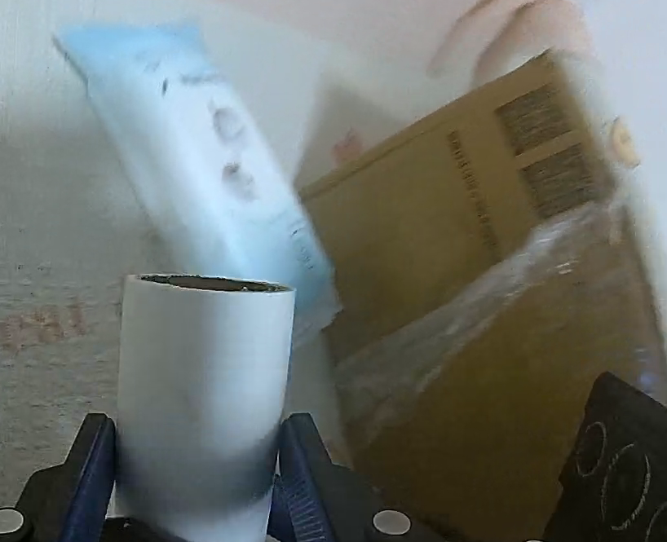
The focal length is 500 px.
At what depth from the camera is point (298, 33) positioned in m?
0.415

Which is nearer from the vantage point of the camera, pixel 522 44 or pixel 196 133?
pixel 196 133

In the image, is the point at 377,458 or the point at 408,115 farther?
the point at 408,115

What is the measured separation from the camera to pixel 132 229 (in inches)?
9.00

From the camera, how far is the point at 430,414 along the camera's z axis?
266mm

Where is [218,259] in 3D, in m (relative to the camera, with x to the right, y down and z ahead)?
(-0.051, -0.005, 0.221)

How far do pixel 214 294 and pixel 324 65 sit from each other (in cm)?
38.4

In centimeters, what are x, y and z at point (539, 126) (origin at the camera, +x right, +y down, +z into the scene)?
(10.6, -7.1, 23.0)

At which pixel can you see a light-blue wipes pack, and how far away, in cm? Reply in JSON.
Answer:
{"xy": [208, 165], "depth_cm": 22.2}

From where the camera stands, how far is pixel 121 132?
8.59 inches

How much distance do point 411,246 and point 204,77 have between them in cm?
14.2

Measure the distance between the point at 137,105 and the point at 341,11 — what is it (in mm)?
326

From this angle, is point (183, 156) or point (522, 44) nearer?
point (183, 156)

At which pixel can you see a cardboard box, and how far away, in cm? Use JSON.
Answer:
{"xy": [461, 262], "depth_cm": 25.8}

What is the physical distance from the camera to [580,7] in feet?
1.754

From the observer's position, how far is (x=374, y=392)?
28.7cm

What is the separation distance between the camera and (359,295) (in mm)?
296

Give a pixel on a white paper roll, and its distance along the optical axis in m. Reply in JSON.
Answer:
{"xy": [208, 393], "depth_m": 0.100}

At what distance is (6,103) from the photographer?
189 millimetres
